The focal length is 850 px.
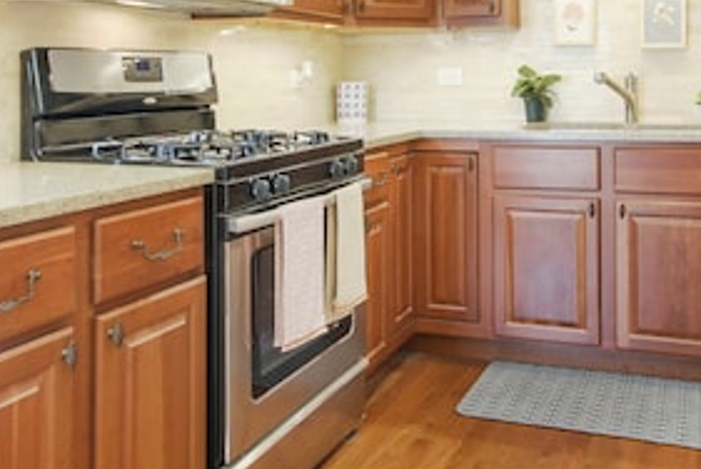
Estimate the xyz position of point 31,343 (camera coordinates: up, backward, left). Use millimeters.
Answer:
(-180, -1551, 544)

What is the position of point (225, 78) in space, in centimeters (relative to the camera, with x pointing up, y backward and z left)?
(58, -312, 45)

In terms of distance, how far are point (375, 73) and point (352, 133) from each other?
0.90m

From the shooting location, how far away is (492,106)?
12.6 feet

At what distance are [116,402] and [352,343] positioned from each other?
3.51 ft

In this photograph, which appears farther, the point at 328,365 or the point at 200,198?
the point at 328,365

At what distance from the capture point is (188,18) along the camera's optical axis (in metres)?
2.89

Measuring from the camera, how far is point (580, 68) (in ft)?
12.0

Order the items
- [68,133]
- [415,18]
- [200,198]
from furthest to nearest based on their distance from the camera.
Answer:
[415,18], [68,133], [200,198]

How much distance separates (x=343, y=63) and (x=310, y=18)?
0.91 meters

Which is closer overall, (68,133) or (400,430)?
(68,133)

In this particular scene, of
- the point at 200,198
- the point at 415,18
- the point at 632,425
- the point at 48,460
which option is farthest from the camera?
the point at 415,18

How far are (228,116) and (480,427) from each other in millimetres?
1411

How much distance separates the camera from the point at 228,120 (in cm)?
316

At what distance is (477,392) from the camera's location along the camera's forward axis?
314 centimetres

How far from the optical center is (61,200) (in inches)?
61.6

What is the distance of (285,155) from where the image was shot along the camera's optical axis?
2.24 metres

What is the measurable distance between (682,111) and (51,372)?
9.28ft

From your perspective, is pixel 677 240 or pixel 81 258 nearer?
pixel 81 258

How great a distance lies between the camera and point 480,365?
346 centimetres

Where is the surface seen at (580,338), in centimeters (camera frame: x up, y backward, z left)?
(-39, -326, -88)

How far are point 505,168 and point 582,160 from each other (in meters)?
0.30

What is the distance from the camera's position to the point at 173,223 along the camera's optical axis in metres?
1.88
